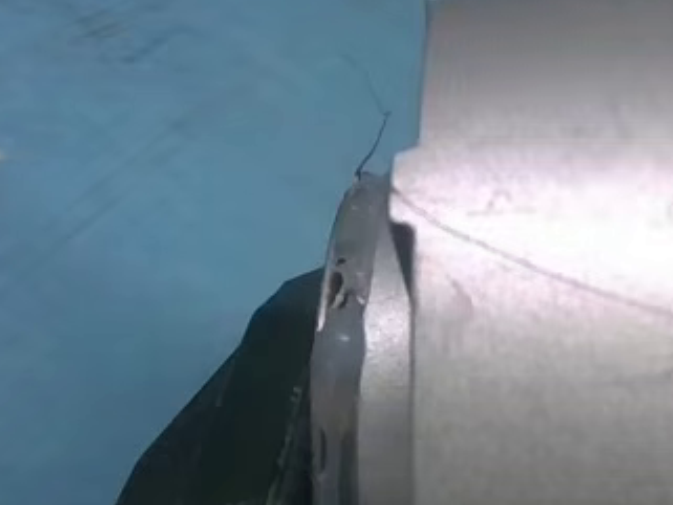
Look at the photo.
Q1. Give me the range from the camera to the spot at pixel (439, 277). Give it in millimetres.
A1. 63 mm.

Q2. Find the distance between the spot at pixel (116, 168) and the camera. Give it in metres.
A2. Looks like 0.223 m.

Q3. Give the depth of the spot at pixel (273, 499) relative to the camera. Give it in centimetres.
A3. The spot at pixel (273, 499) sits about 6.4 cm away.

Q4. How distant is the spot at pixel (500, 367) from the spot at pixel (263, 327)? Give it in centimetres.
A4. I get 2.9 cm.

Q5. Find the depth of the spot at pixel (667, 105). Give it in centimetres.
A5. Approximately 6.7 cm.

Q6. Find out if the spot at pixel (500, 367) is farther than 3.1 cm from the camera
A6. yes

